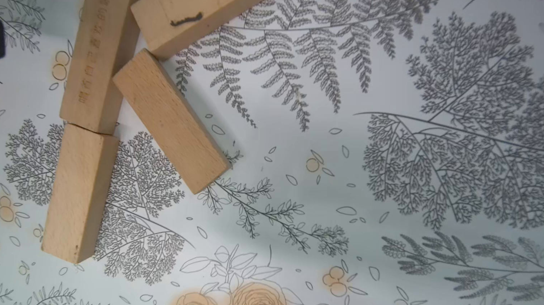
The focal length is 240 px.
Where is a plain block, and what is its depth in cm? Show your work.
Position in the image: (163, 110)
Edge pixels: (129, 62), (213, 181)
Apparent size = √((213 − 129)² + (181 − 62)²) = 146 px
Physical size ≈ 7.6 cm
Depth = focal length × physical size / apparent size = 240 × 7.6 / 146 = 12.5 cm
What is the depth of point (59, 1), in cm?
14.6
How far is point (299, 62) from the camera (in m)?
0.137
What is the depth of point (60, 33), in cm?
14.8
